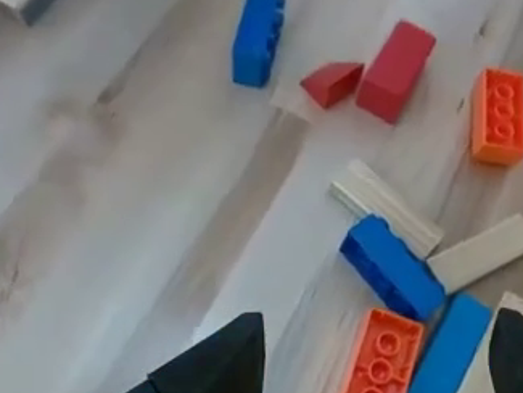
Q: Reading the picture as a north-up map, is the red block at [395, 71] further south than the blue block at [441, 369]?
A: no
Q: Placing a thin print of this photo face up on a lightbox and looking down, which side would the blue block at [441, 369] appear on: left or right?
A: right
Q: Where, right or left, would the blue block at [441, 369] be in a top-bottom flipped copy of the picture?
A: right
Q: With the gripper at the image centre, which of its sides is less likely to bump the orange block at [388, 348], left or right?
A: left
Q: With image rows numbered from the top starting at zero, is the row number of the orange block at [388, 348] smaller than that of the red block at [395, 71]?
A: no
